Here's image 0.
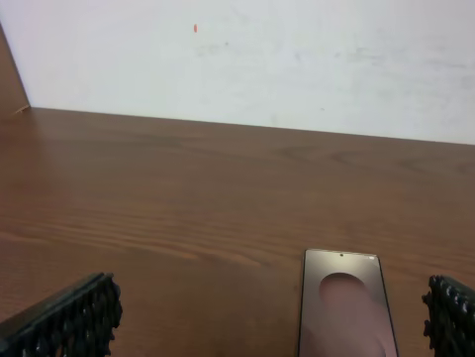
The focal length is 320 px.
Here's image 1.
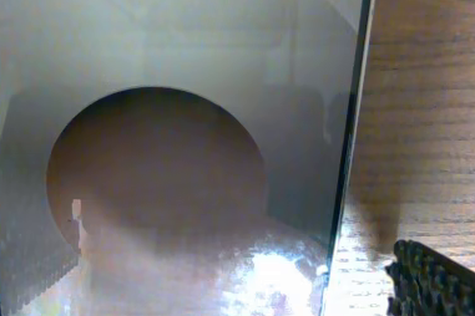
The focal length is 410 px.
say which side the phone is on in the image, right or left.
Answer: left
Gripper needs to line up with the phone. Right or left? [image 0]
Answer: right
